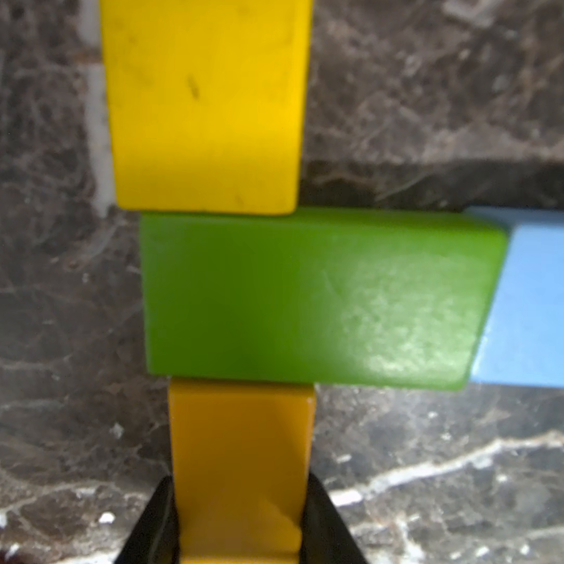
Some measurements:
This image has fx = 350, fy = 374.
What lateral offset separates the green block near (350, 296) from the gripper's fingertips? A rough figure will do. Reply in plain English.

From here, 0.02 meters right.

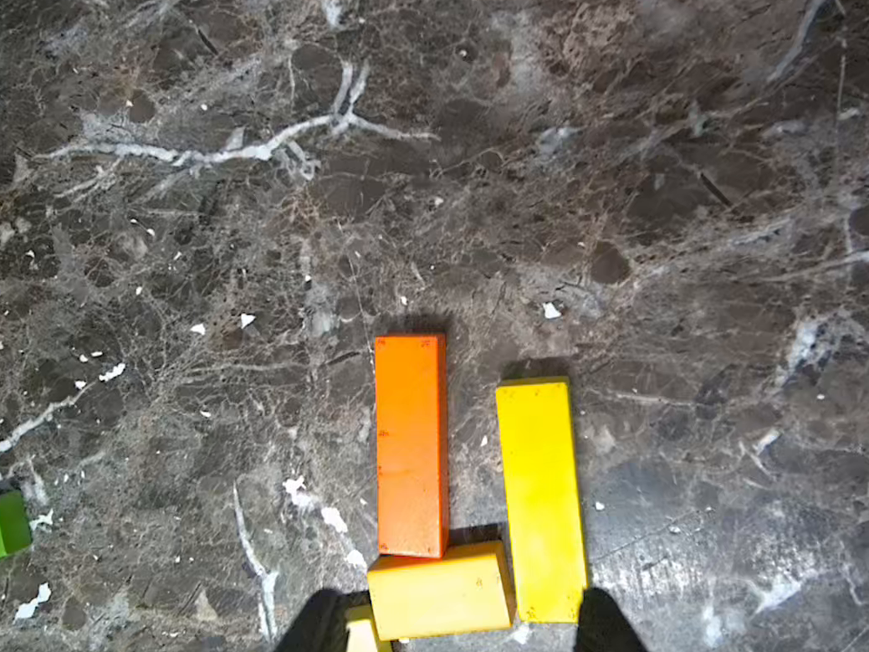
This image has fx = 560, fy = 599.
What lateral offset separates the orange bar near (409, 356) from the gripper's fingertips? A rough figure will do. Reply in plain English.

From here, 0.02 meters left.

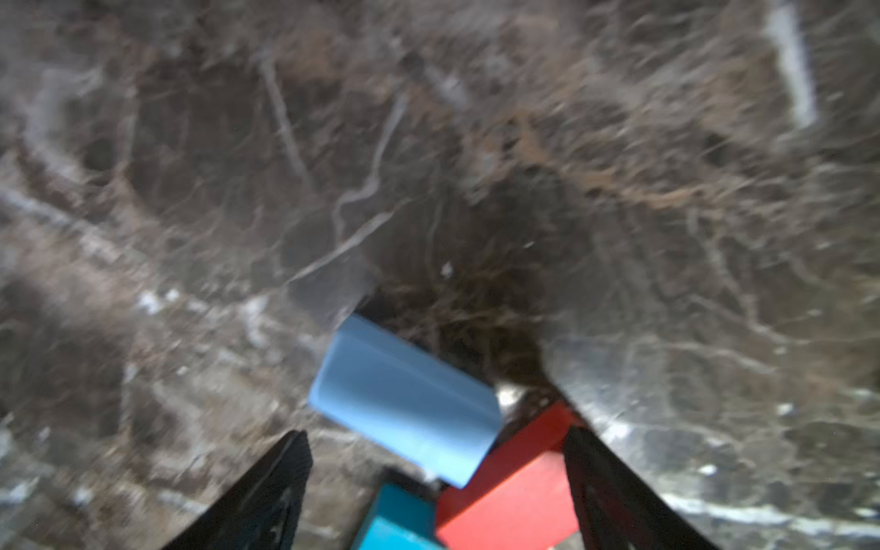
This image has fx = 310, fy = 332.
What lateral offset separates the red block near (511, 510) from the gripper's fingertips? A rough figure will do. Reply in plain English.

From here, 0.03 meters right.

